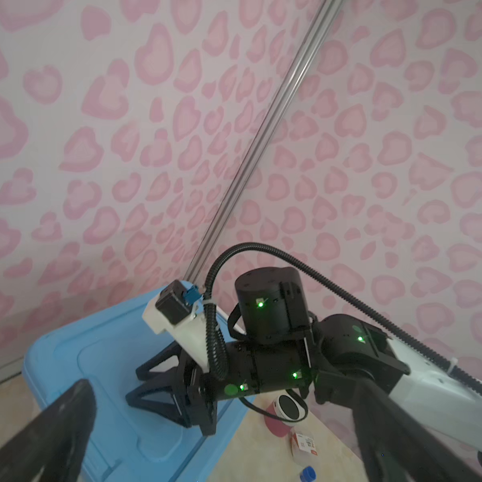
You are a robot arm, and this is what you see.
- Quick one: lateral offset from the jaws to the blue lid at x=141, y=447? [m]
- Close to 0.083 m left.
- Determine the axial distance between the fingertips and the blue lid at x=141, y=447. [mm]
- 106 mm in the pointing direction.
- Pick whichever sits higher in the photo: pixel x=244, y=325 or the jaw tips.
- In the photo, pixel x=244, y=325 appears higher than the jaw tips.
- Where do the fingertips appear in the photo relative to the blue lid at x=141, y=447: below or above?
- The fingertips appear above the blue lid at x=141, y=447 in the photo.
